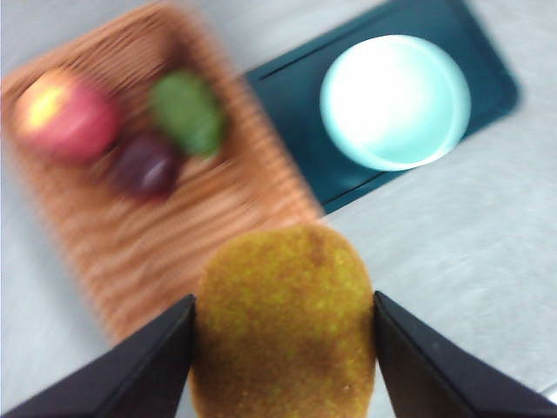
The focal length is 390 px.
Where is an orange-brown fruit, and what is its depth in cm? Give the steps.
Position in the image: (283, 326)
Edge pixels: (197, 321), (372, 321)
Size in pixels = 372 - 197 = 175 px
Real size ≈ 4.9 cm
Distance = focal length × real size / size in pixels = 390 × 4.9 / 175 = 10.9 cm
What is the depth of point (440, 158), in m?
0.41
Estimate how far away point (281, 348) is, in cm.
10.2
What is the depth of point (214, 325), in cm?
10.7
